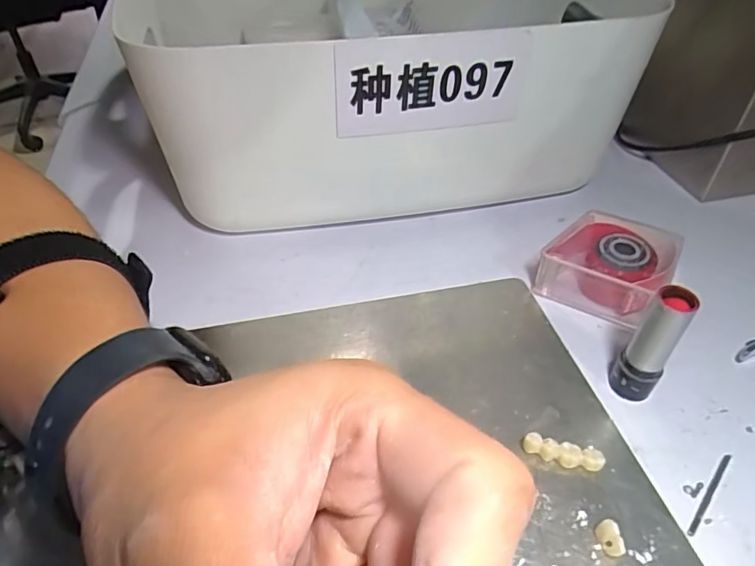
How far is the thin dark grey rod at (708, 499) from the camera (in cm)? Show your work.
Opposite edges: (728, 454), (689, 536)
True size ≈ 3.6 cm
Apparent size = √((728 - 689)² + (536 - 454)²) = 91 px
Focal length ≈ 530 px
Distance = focal length · true size / apparent size = 530 · 3.6 / 91 = 21.0 cm
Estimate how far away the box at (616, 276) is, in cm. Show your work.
Opposite edges: (551, 239), (671, 282)
True size ≈ 6.9 cm
Apparent size = √((671 - 551)² + (282 - 239)²) = 127 px
Distance = focal length · true size / apparent size = 530 · 6.9 / 127 = 28.8 cm
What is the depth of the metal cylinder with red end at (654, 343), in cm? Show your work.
Opposite edges: (689, 289), (618, 395)
True size ≈ 5.6 cm
Apparent size = √((689 - 618)² + (395 - 289)²) = 128 px
Distance = focal length · true size / apparent size = 530 · 5.6 / 128 = 23.2 cm
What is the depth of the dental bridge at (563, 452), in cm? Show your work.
Opposite edges: (522, 443), (605, 464)
True size ≈ 3.6 cm
Apparent size = √((605 - 522)² + (464 - 443)²) = 86 px
Distance = focal length · true size / apparent size = 530 · 3.6 / 86 = 22.2 cm
